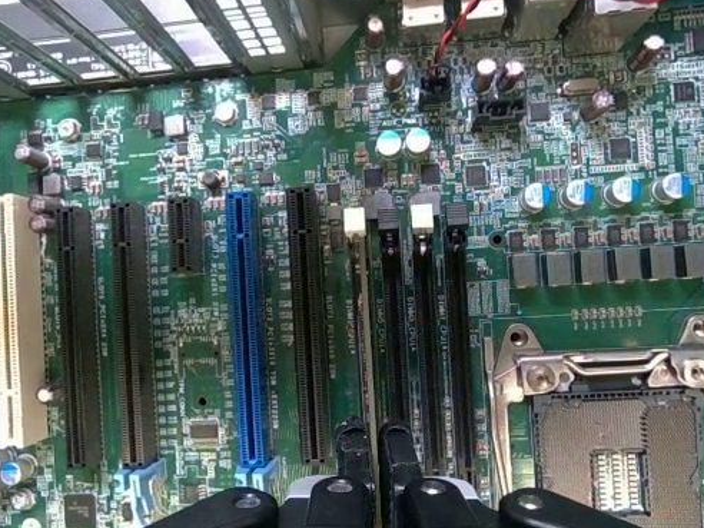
I'd like the distance from the camera to the spot at pixel (292, 69). Use a full sentence.
=> The spot at pixel (292, 69) has a depth from the camera of 196 millimetres.
At what distance from the camera does the spot at pixel (614, 57) appear? Tell me briefly.
=> The depth of the spot at pixel (614, 57) is 187 millimetres.
How far into the scene is the spot at pixel (501, 193), counting from the camera? Use a full sentence.
=> The estimated depth of the spot at pixel (501, 193) from the camera is 187 millimetres.
Looking at this photo, what's the depth of the spot at pixel (59, 288)? Use a full sentence.
=> The picture puts the spot at pixel (59, 288) at a depth of 187 millimetres.
What is the distance between the camera and the spot at pixel (26, 344)? Use a full sentence.
=> The camera is separated from the spot at pixel (26, 344) by 185 millimetres.
The spot at pixel (59, 288) to the spot at pixel (26, 344), how far? Use a full sentence.
=> The vector from the spot at pixel (59, 288) to the spot at pixel (26, 344) has a length of 22 millimetres.
